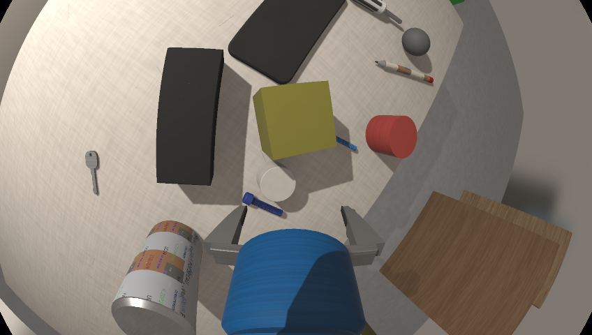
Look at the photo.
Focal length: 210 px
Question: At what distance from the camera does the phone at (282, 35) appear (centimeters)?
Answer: 17.9

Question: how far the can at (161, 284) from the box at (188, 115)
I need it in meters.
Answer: 0.128

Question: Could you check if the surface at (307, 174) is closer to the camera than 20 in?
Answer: Yes

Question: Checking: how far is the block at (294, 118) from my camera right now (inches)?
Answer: 6.1

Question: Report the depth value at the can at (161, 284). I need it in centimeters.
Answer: 10.3

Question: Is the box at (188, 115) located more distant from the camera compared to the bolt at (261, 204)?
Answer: No

